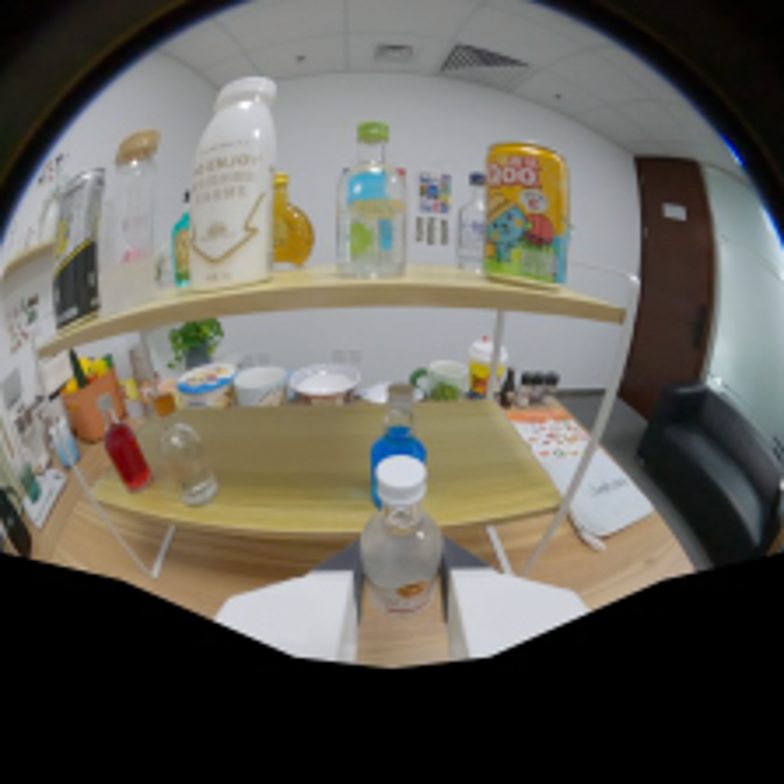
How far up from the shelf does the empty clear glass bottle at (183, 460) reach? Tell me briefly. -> The empty clear glass bottle at (183, 460) stands 8.2 cm high.
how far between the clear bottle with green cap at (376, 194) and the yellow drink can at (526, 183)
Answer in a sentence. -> The real-world distance between the clear bottle with green cap at (376, 194) and the yellow drink can at (526, 183) is approximately 8.4 cm.
